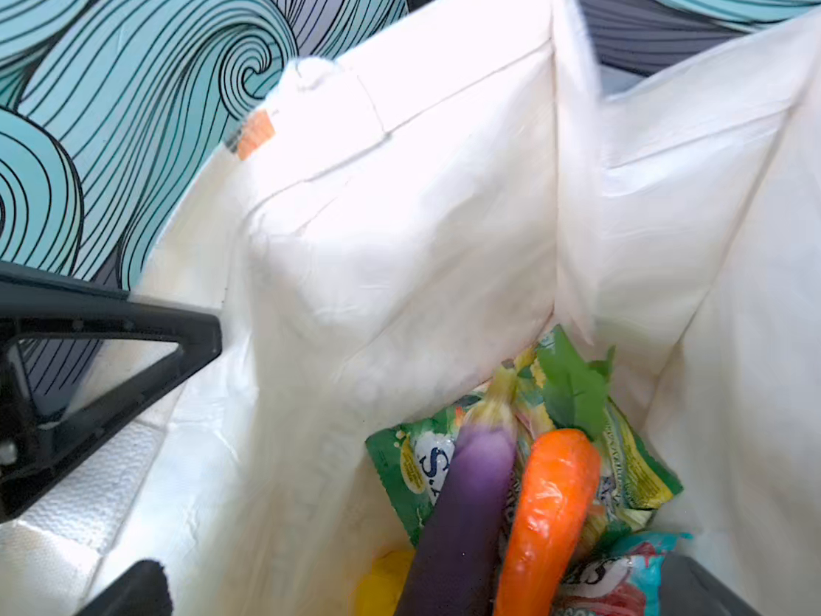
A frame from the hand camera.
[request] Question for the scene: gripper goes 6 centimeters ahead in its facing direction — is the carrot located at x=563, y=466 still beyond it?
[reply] yes
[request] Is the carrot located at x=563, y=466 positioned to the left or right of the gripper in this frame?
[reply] right
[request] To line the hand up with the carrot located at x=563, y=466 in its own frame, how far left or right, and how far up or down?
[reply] 8.3 centimeters to the right, then 10.0 centimeters down
